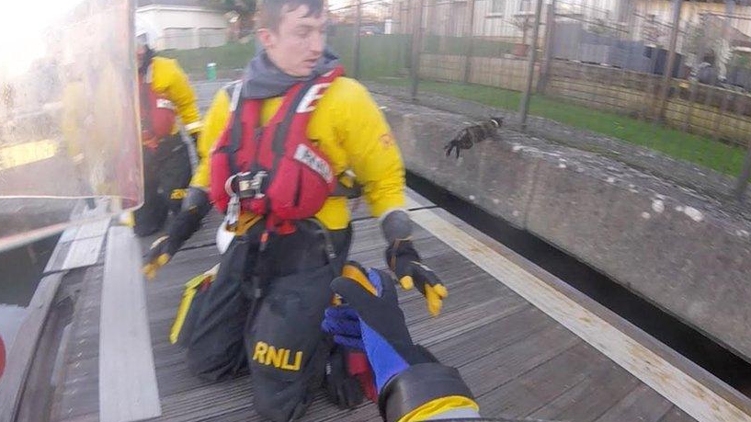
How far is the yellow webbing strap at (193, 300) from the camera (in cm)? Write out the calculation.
Edges: (218, 263), (180, 346)
Real size ≈ 43.4 cm
Size in the image = sqrt((218 - 180)^2 + (346 - 263)^2) = 91 px
Focal length ≈ 590 px
Distance = focal length * real size / size in the image = 590 * 43.4 / 91 = 281.4 cm
